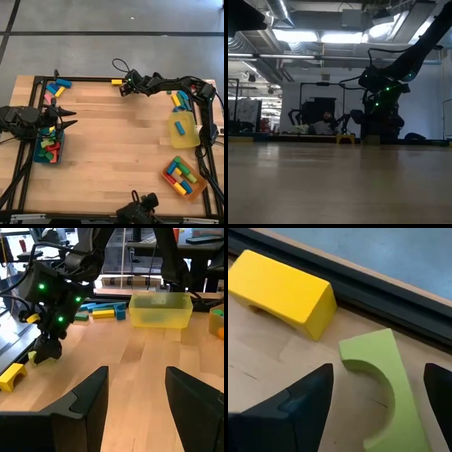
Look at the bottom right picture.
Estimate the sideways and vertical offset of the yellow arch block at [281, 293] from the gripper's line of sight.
Left: 2.2 inches / up: 1.6 inches.
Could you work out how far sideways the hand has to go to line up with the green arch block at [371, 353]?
Left: 0.2 inches.
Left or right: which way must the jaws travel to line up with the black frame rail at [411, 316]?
Right.
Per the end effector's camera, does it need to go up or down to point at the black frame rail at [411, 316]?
Up.
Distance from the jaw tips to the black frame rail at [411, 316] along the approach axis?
0.8 inches.
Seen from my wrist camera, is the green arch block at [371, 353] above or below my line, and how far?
Up: 0.5 inches.
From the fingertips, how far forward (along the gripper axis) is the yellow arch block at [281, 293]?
0.8 inches.
